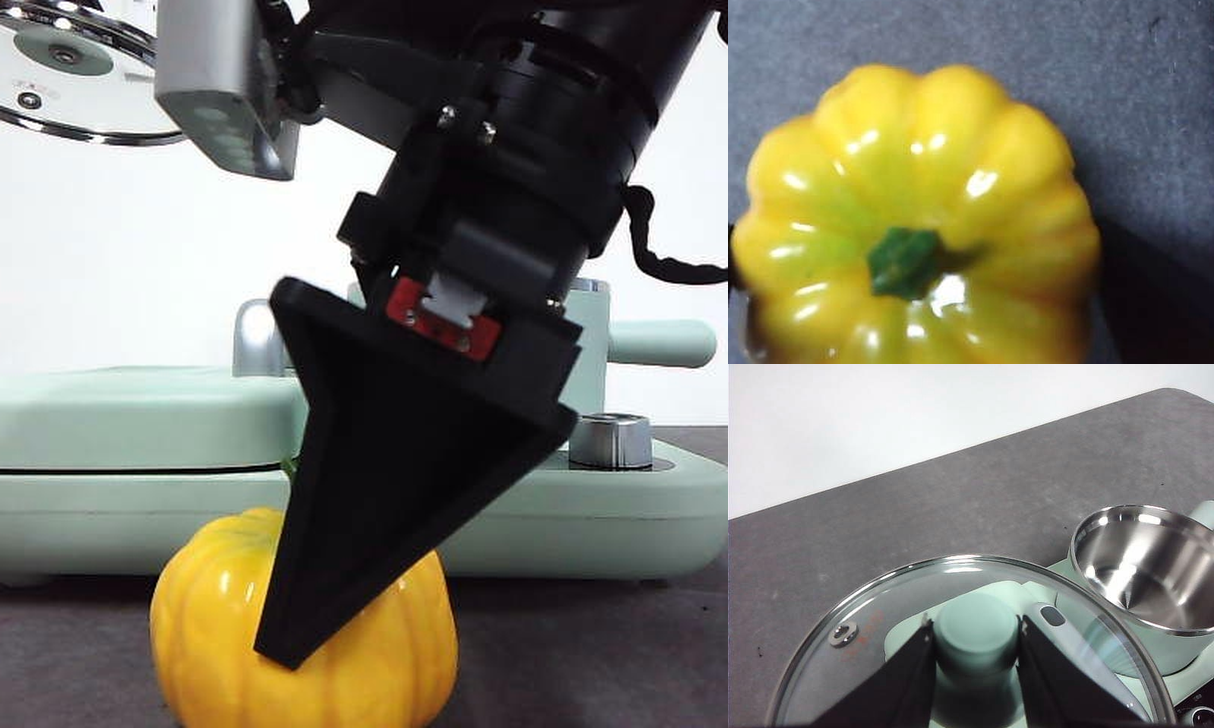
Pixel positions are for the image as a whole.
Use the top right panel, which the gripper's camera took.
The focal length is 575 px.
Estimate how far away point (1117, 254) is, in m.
0.105
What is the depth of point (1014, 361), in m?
0.095
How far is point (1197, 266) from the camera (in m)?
0.154
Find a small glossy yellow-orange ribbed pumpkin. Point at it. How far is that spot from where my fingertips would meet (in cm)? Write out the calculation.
Where the fingertips would meet: at (916, 240), depth ≈ 12.3 cm
Small glossy yellow-orange ribbed pumpkin: at (915, 231), depth ≈ 9.9 cm
Forward = object depth − fingertip depth = 9.9 − 12.3 = -2.4 cm
Right of the fingertips ≈ 0.0 cm
Down from the fingertips ≈ -0.7 cm
Distance = √(forward² + right² + down²) = √((-2.4)² + 0.0² + (-0.7)²) = 2.5 cm
